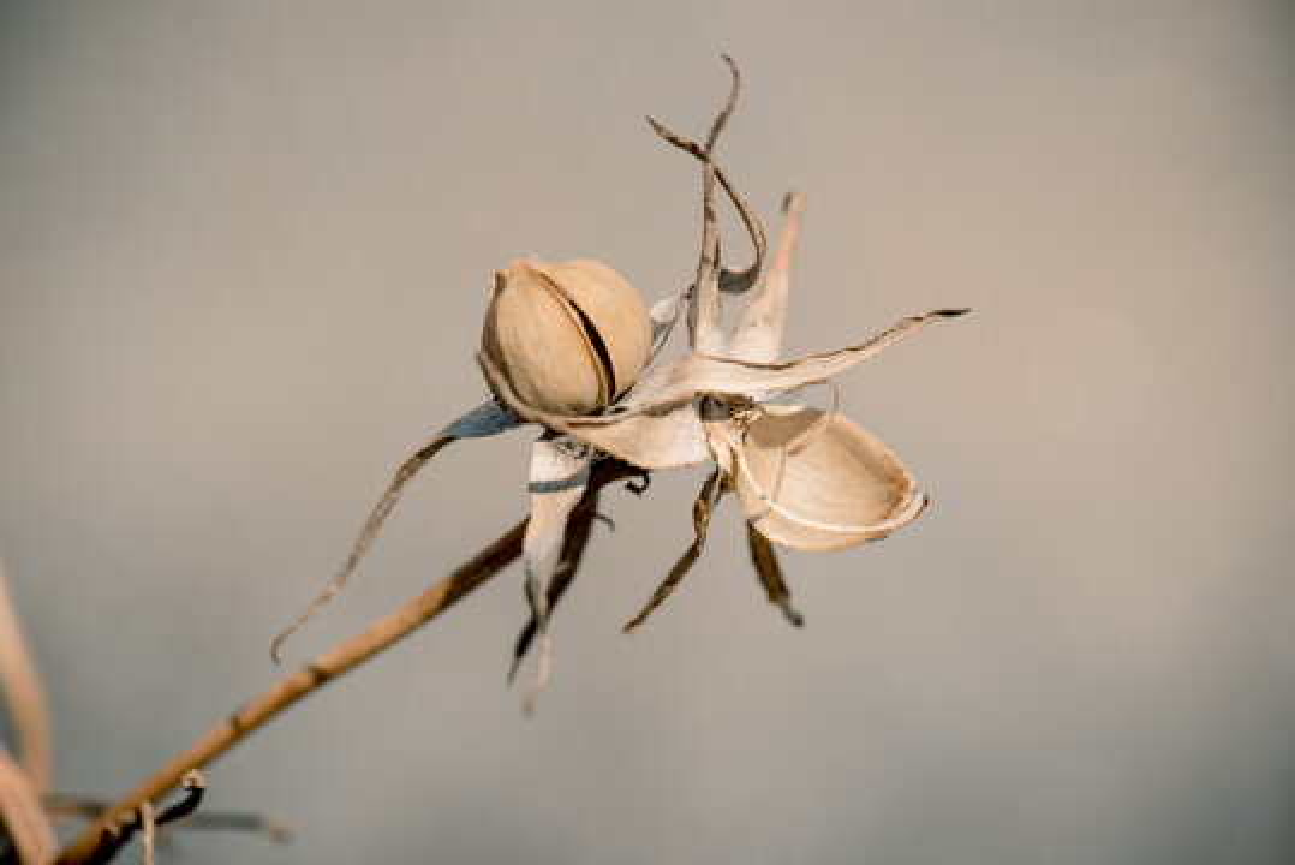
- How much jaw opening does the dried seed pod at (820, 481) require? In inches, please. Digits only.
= 0.3
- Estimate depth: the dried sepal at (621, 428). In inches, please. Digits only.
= 2.9
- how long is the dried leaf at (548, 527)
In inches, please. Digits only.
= 0.6
